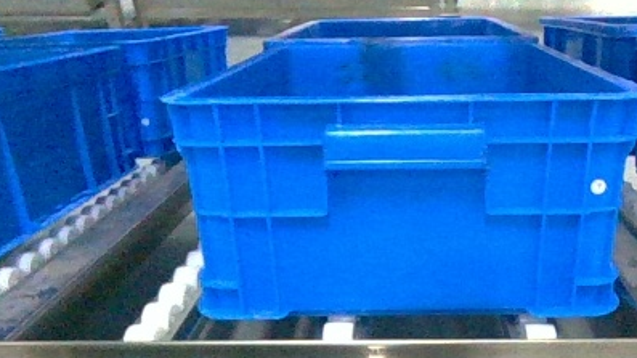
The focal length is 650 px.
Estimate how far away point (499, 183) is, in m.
0.420
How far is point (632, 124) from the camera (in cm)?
41.4
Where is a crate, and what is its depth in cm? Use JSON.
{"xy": [432, 175], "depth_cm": 41.7}
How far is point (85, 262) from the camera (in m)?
0.554
